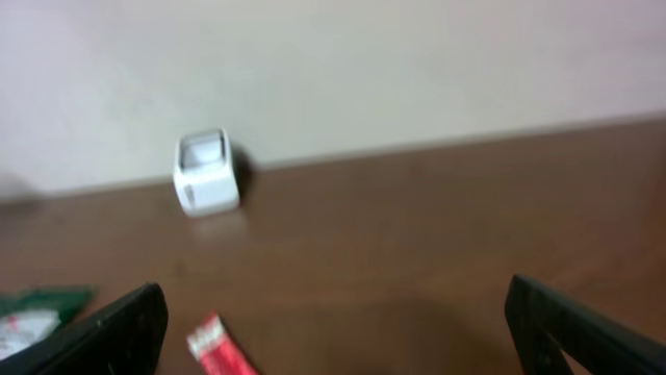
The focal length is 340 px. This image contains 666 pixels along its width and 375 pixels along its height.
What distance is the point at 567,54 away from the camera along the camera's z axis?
527 mm

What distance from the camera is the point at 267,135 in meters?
0.614

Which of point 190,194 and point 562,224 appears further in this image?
point 190,194

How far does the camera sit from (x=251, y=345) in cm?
29.5

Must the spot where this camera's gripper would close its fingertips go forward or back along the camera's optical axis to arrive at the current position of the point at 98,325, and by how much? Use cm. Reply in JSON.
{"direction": "back", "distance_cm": 2.2}

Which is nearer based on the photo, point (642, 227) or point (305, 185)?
point (642, 227)

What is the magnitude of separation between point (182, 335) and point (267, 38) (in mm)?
436

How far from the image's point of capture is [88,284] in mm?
405

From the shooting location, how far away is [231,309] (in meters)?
0.335

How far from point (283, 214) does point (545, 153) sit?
40.4 centimetres

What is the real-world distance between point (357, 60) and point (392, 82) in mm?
69

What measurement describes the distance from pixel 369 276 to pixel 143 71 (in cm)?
50.8

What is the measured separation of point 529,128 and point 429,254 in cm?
37.7

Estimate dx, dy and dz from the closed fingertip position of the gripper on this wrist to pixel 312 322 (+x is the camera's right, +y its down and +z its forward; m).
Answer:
(-0.015, 0.089, 0.212)

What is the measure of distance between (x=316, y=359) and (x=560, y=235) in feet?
0.915

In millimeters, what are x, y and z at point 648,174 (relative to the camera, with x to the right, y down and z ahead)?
(400, -15, 419)

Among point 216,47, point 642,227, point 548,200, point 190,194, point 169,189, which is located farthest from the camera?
point 169,189

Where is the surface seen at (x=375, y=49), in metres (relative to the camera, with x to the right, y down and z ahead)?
(0.072, -0.217, 0.534)

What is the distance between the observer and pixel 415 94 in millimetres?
566

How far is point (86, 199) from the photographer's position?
2.069 ft

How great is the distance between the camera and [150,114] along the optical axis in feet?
1.978

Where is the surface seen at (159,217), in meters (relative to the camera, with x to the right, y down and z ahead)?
(-0.266, 0.049, 0.527)

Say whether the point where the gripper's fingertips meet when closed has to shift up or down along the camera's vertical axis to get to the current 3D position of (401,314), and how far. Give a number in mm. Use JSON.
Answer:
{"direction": "down", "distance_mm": 79}

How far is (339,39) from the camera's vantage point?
530 mm

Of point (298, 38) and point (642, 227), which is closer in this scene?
point (642, 227)

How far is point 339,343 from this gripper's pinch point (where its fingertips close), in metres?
0.212

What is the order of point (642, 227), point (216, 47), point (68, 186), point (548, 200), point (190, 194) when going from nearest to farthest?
point (642, 227), point (548, 200), point (190, 194), point (216, 47), point (68, 186)
